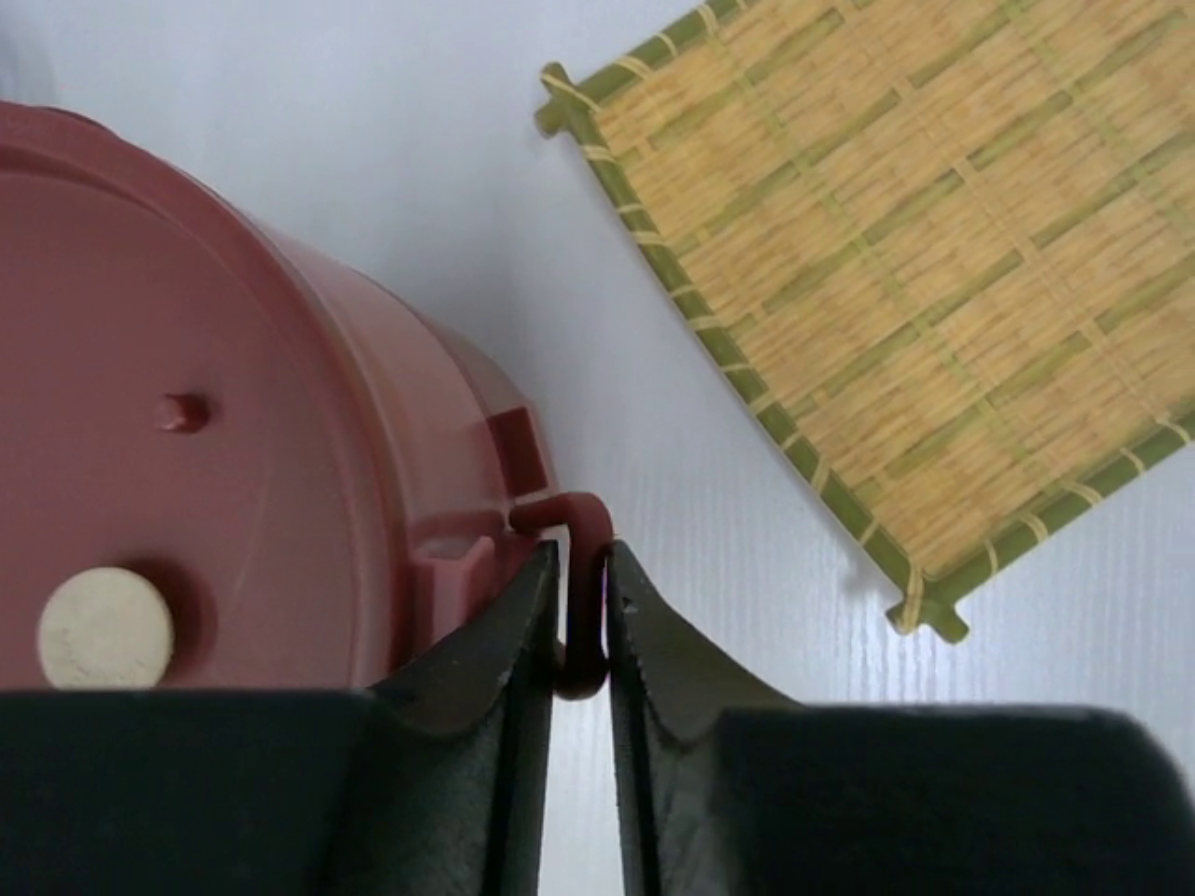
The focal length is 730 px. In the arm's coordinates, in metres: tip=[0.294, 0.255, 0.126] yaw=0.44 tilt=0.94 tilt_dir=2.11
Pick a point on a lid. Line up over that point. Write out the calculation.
Lid: pixel (189, 428)
Where the gripper would land: (579, 553)
Gap right in the picture ≈ -0.052 m
Gap up in the picture ≈ 0.021 m
Picture right, in the arm's axes = (cos(yaw), sin(yaw)) = (cos(0.44), sin(0.44)) = (0.905, 0.426)
Picture up, in the arm's axes = (-sin(yaw), cos(yaw)) = (-0.426, 0.905)
Move = gap right · picture right + gap up · picture up = -0.052 · (0.905, 0.426) + 0.021 · (-0.426, 0.905) = (-0.056, -0.003) m
Goal = tip + move = (0.294, 0.255) + (-0.056, -0.003) = (0.238, 0.252) m
Length of the move = √((-0.056)² + (-0.003)²) = 0.056 m
Already lined up (within 0.02 m)? 0.056 ≥ 0.02, so no
